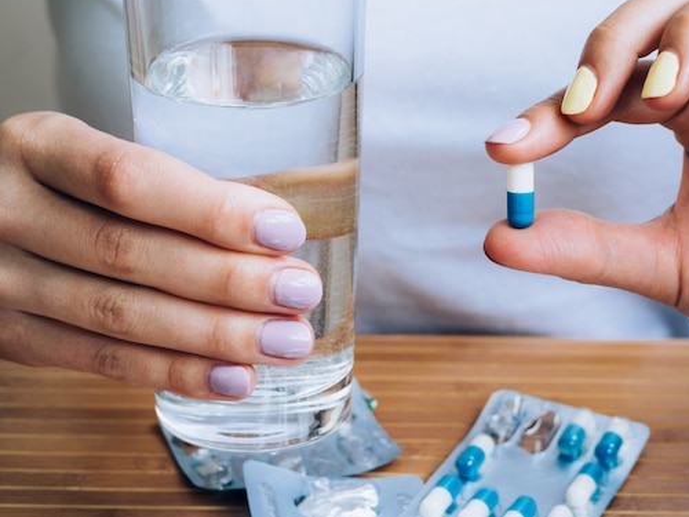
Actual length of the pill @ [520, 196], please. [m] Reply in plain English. From one end to the other, the pill @ [520, 196] is roughly 0.018 metres.
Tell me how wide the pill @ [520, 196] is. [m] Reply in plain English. Measured across, the pill @ [520, 196] comes to 0.008 metres.
